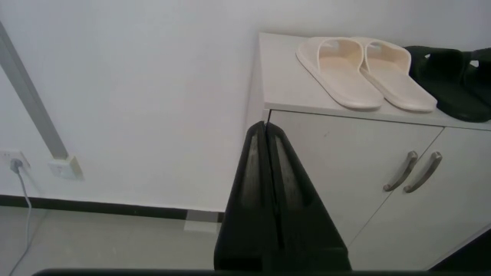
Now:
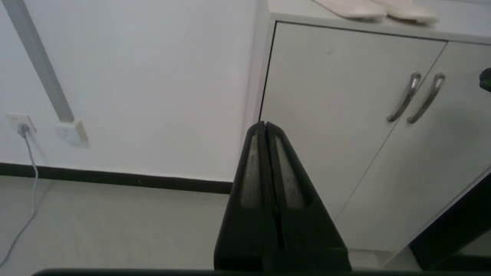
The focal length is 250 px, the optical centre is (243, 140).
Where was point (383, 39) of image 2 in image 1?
[380, 125]
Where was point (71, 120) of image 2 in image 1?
[65, 157]
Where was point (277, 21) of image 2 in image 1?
[271, 109]
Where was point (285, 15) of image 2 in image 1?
[281, 105]
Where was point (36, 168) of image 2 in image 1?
[28, 199]
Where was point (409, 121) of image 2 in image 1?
[406, 190]
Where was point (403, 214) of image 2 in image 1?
[398, 262]
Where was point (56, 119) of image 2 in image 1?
[49, 156]
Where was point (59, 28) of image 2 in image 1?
[52, 74]
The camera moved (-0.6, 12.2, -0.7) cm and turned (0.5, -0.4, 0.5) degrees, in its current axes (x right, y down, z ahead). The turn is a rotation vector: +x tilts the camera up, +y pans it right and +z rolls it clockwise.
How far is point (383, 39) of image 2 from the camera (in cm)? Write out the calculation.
Same point in image 1: (380, 125)
Lens distortion: small
Corrected for the turn = (380, 125) rotated by (-0.5, 0.4, -0.5) degrees = (382, 126)
Shift in y = 126 - 39 = 87 px
Pixels from centre = 126 - 140 = -14 px
Depth = (focal length × move down - pixels from centre × move ahead) / shift = (250 × 12.2 - (-14) × (-0.7)) / 87 = (3050 - 9.8) / 87 = 3040.2 / 87 = 34.9 cm
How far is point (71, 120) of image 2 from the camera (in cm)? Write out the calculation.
Same point in image 1: (65, 157)
Lens distortion: small
Corrected for the turn = (65, 157) rotated by (-0.5, 0.4, -0.5) degrees = (68, 161)
Shift in y = 161 - 120 = 41 px
Pixels from centre = 161 - 140 = 21 px
Depth = (focal length × move down - pixels from centre × move ahead) / shift = (250 × 12.2 - 21 × (-0.7)) / 41 = (3050 - (-14.7)) / 41 = 3064.7 / 41 = 74.7 cm
